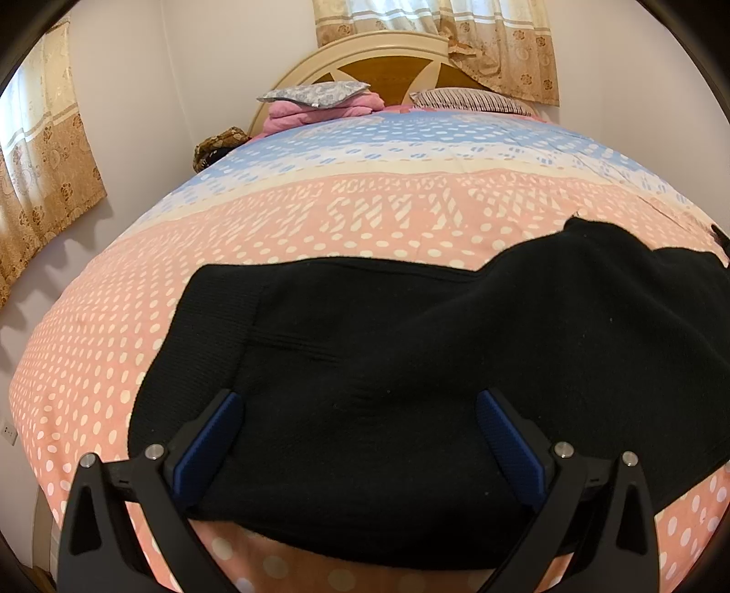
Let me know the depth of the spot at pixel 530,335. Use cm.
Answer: The spot at pixel 530,335 lies at roughly 10.4 cm from the camera.
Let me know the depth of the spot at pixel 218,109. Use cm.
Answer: The spot at pixel 218,109 lies at roughly 134.1 cm from the camera.
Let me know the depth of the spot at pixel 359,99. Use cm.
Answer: The spot at pixel 359,99 lies at roughly 103.6 cm from the camera.
